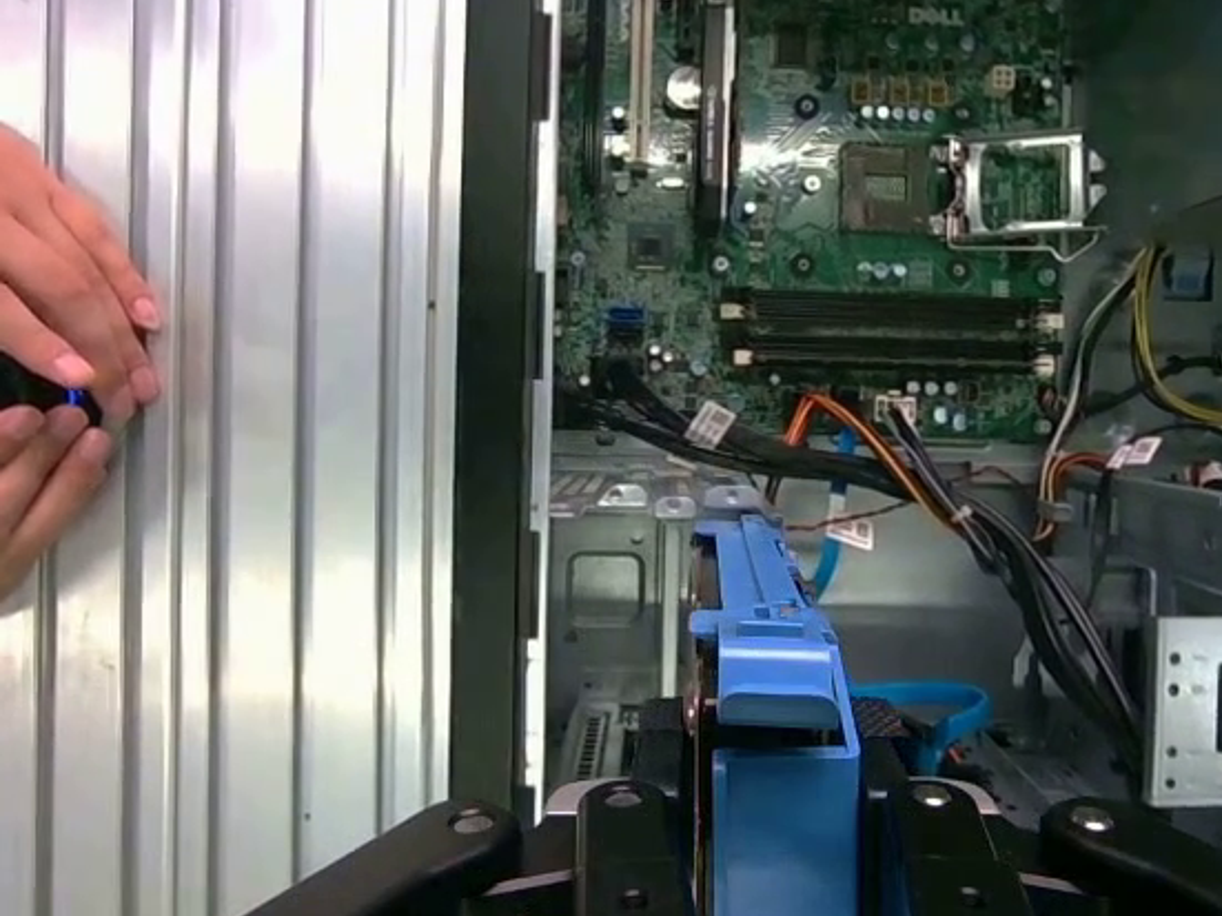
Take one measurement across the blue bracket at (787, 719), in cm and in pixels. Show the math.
True size ≈ 2.0 cm
Edge pixels: (718, 725), (851, 714)
Size in the image = √((851 - 718)² + (725 - 714)²) = 133 px
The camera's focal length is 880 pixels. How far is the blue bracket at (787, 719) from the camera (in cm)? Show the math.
Distance from the camera = focal length · true size / size in the image = 880 · 2.0 / 133 = 13.2 cm
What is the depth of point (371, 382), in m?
0.42
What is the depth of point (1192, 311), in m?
0.43
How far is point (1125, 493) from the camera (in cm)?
35.1
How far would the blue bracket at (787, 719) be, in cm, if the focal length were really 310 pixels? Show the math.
Distance from the camera = focal length · true size / size in the image = 310 · 2.0 / 133 = 4.7 cm
